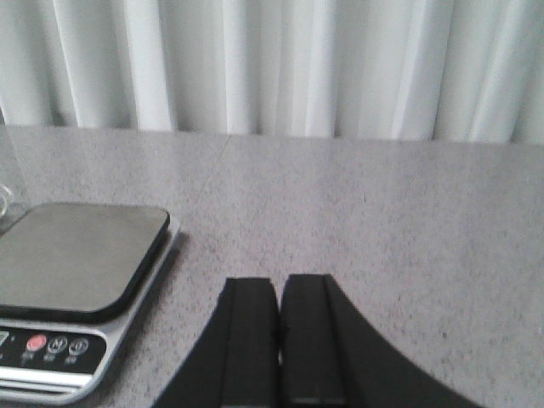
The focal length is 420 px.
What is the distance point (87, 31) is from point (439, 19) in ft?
1.763

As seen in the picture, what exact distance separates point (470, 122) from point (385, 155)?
6.53 inches

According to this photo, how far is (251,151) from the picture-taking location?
0.622 m

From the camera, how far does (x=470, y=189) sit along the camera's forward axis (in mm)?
518

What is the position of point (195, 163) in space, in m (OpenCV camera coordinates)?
(-0.102, -0.043, 0.584)

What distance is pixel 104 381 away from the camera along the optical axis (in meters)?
0.279

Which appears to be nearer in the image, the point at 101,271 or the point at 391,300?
the point at 101,271

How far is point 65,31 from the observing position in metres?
0.661

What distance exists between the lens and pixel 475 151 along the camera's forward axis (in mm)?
624

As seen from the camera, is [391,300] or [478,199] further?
[478,199]

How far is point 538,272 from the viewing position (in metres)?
0.380

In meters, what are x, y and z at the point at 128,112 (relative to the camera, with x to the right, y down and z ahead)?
(-0.250, -0.145, 0.749)

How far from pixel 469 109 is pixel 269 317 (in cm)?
66.8

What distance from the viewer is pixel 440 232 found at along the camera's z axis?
0.435 meters

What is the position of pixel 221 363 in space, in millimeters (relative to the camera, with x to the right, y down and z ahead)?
(-8, 30, 74)

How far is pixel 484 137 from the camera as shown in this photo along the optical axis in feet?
2.182

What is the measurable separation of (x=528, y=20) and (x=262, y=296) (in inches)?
25.92

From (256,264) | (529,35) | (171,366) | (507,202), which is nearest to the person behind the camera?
(171,366)

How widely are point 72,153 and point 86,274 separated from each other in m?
0.349

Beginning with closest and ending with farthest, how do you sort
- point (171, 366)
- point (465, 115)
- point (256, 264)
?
point (171, 366) → point (256, 264) → point (465, 115)

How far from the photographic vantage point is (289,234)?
1.413 ft

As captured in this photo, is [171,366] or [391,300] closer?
[171,366]

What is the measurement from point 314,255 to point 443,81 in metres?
0.414
